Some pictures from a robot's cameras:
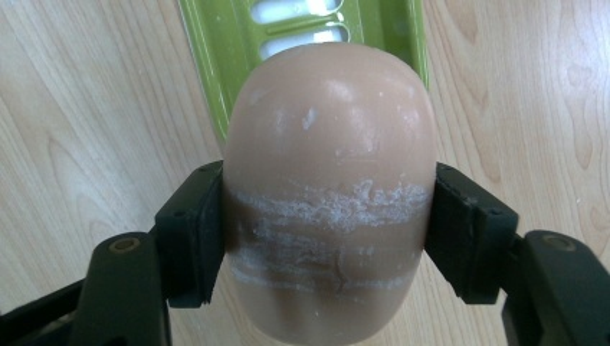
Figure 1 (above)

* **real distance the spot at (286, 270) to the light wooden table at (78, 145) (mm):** 138
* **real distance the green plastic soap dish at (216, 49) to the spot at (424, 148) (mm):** 112
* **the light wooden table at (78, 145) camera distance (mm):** 155
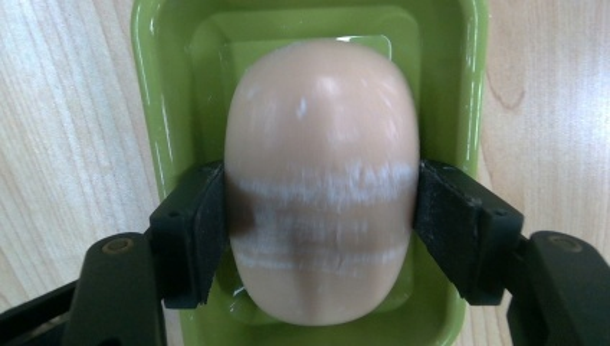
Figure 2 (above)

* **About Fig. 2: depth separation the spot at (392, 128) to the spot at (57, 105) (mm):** 39
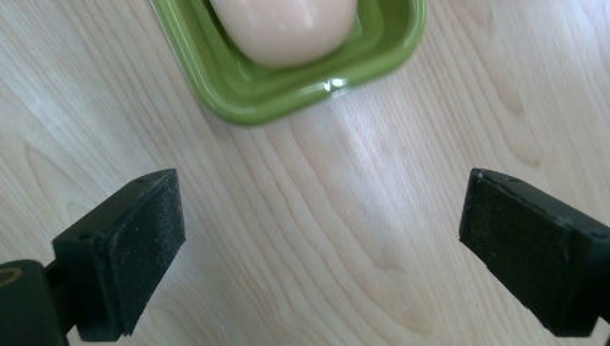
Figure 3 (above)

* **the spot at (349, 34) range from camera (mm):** 122
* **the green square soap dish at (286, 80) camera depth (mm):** 121
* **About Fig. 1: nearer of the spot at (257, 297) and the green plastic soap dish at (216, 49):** spot at (257, 297)
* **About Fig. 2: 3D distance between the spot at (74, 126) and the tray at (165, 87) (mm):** 51
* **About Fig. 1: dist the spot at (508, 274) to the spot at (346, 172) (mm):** 44
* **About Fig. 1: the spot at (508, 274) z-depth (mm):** 70
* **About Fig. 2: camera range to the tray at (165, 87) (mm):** 89
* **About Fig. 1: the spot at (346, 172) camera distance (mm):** 70
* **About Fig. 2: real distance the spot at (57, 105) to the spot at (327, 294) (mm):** 114
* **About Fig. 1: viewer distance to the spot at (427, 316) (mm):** 204
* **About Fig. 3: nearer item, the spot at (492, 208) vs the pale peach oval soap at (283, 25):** spot at (492, 208)
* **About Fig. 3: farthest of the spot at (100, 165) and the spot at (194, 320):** spot at (194, 320)
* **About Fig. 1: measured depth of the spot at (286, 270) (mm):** 79
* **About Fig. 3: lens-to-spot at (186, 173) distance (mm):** 153
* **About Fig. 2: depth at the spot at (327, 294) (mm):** 80
